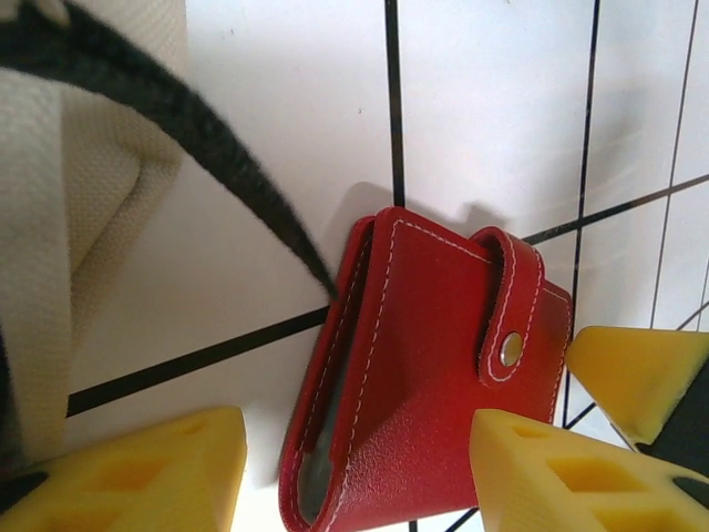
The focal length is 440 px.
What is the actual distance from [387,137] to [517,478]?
0.077 m

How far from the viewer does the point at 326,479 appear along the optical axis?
0.347 ft

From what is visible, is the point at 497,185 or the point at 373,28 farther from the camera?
the point at 497,185

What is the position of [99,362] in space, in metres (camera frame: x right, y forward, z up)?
(-0.044, 0.076, -0.017)

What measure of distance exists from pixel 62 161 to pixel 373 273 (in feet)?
0.200

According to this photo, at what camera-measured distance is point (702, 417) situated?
0.107m

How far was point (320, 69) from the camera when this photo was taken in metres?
0.092

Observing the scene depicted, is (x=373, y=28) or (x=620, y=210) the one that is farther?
(x=620, y=210)

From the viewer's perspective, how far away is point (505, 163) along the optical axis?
138 mm

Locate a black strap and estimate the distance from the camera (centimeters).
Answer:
[212,155], 8.2 centimeters

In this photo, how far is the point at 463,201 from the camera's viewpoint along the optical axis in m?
0.129

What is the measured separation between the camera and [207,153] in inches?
3.19

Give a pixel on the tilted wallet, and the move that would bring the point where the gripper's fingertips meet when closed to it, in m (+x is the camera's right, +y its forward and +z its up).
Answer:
(421, 367), offset (0.016, 0.014, 0.010)

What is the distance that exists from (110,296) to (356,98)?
6.5 cm

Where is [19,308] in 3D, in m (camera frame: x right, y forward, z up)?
(-0.047, 0.061, -0.006)

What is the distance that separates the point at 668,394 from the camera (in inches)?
4.42

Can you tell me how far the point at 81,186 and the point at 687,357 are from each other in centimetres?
14.1

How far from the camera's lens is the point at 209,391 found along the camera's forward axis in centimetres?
9.0
